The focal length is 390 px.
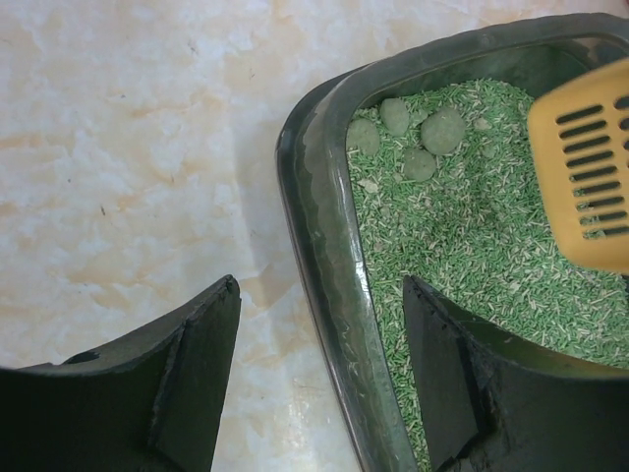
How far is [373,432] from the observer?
0.217 m

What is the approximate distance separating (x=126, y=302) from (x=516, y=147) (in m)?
0.324

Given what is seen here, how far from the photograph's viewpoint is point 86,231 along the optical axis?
28.5 cm

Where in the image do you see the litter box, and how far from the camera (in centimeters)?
(316,197), 22.2 centimeters

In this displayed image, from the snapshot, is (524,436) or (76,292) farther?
(76,292)

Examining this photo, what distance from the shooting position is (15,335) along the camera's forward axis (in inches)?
10.64

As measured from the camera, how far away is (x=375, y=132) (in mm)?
286

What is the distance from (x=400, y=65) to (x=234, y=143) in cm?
15.1

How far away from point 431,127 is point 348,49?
0.104 m

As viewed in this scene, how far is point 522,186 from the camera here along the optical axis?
309mm

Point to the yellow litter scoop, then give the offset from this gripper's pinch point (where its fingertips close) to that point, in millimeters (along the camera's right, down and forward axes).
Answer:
(590, 167), offset (147, -57, 58)

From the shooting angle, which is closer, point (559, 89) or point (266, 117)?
point (559, 89)

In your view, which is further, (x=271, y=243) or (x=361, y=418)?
(x=271, y=243)

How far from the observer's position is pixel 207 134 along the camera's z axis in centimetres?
30.4

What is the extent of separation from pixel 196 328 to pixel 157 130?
24.8cm

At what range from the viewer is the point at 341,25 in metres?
0.330

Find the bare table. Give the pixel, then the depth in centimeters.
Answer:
[128, 147], 29.6 centimeters

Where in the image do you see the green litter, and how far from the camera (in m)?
(472, 246), 0.291 m

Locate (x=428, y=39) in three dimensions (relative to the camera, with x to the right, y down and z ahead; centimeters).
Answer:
(9.7, -17.5, 33.9)

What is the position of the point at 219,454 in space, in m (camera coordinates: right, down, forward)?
(-0.073, 0.159, 0.278)

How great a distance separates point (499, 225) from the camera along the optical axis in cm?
30.2
